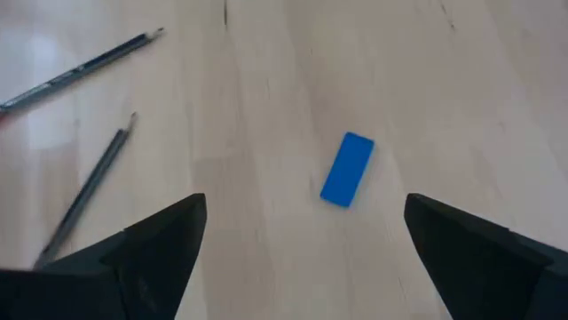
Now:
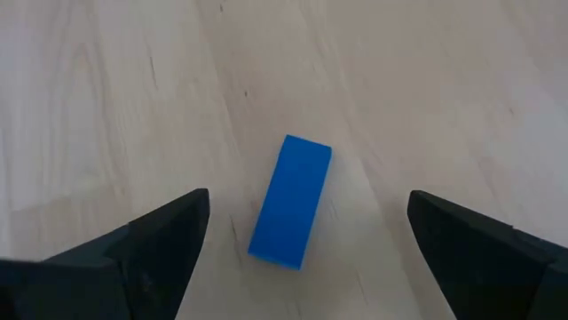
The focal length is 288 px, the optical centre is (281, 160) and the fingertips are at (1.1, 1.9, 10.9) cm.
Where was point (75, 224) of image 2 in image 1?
[224, 176]
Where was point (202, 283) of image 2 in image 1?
[289, 213]
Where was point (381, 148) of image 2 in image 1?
[407, 147]
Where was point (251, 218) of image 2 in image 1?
[323, 177]
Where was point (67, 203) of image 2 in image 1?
[220, 160]
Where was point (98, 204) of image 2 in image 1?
[236, 163]
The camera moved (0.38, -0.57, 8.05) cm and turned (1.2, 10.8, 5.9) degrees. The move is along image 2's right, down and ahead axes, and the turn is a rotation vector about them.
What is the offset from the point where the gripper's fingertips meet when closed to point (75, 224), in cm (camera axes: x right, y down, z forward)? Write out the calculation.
Same point in image 1: (224, 176)
Lens distortion: small
With the camera's turn undone = (224, 176) rotated by (-1.2, -10.8, -5.9) degrees = (167, 192)
Shift in x = 167 - 75 = 92 px
Pixels from centre = 167 - 281 = -114 px
Depth = (focal length × move right - pixels from centre × move ahead) / shift = (288 × 0.38 - (-114) × 8.05) / 92 = (109.44 - (-917.7)) / 92 = 1027.14 / 92 = 11.2 cm
Right of the camera = (x - centre x) × depth / focal length = (75 - 281) × 11.2 / 288 = -8.0 cm
Down from the camera = (y - centre y) × depth / focal length = (224 - 160) × 11.2 / 288 = 2.5 cm
Offset = (right, down, depth) - fingertips = (-8.0, 2.5, 11.2) - (1.1, 1.9, 10.9) = (-9.1, 0.6, 0.3) cm
Between the fingers? no
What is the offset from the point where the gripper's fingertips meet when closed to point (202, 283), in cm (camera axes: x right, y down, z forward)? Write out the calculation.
Same point in image 1: (289, 213)
Lens distortion: small
With the camera's turn undone = (289, 213) rotated by (-1.2, -10.8, -5.9) degrees = (240, 222)
Shift in y = 222 - 283 = -61 px
Pixels from centre = 222 - 160 = 62 px
Depth = (focal length × move down - pixels from centre × move ahead) / shift = (288 × (-0.57) - 62 × 8.05) / (-61) = (-164.16 - 499.1) / (-61) = -663.26 / (-61) = 10.9 cm
Right of the camera = (x - centre x) × depth / focal length = (202 - 281) × 10.9 / 288 = -3.0 cm
Down from the camera = (y - centre y) × depth / focal length = (283 - 160) × 10.9 / 288 = 4.7 cm
Offset = (right, down, depth) - fingertips = (-3.0, 4.7, 10.9) - (1.1, 1.9, 10.9) = (-4.1, 2.8, 0.0) cm
Between the fingers? no
